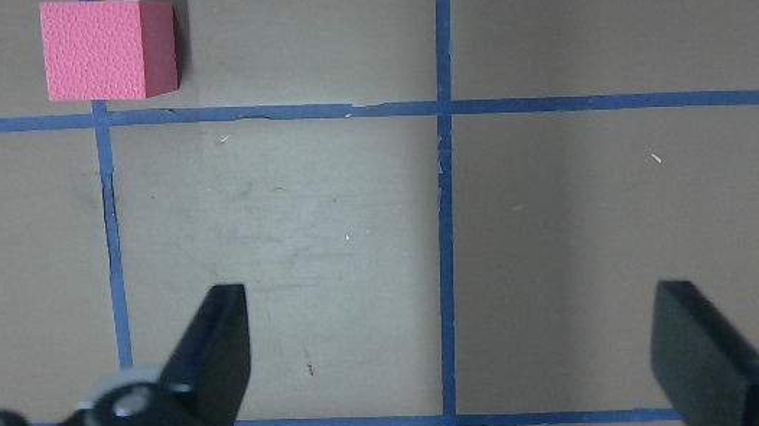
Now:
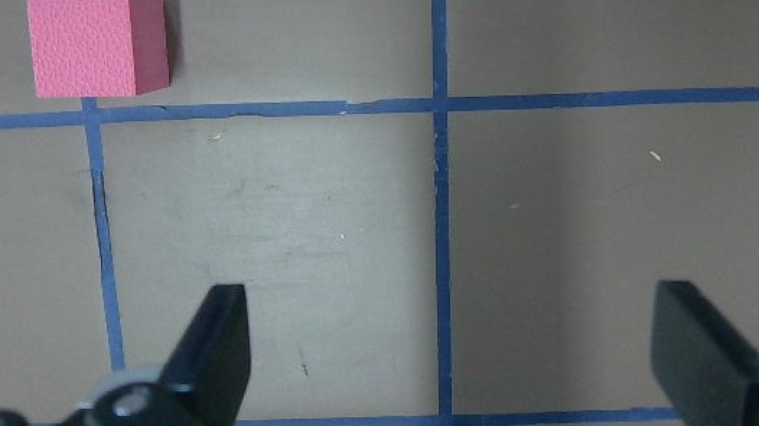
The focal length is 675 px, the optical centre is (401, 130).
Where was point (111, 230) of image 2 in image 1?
[120, 231]
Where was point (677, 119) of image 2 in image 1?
[678, 121]
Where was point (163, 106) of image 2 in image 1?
[172, 109]
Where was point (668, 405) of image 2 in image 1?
[669, 405]
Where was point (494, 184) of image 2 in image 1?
[497, 186]
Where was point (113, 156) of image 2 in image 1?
[122, 158]
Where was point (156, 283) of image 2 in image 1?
[164, 284]
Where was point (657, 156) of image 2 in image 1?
[658, 159]
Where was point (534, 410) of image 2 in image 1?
[537, 411]
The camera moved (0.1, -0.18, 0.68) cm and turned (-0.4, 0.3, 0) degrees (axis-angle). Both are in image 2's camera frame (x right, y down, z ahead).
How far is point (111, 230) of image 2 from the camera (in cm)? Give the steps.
Same point in image 1: (120, 231)
Lens distortion: small
Without the rotation = (120, 231) rotated by (0.4, -0.3, 0) degrees = (116, 226)
Disparity in x = 116 - 111 = 5 px, too small to triangulate
Depth by eye ~ 47.7 cm
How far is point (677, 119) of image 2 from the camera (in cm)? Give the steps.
Same point in image 1: (678, 121)
Lens distortion: small
Without the rotation = (678, 121) rotated by (0.4, -0.3, 0) degrees = (674, 116)
Disparity in x = 674 - 677 = -3 px, too small to triangulate
Depth by eye ~ 46.2 cm
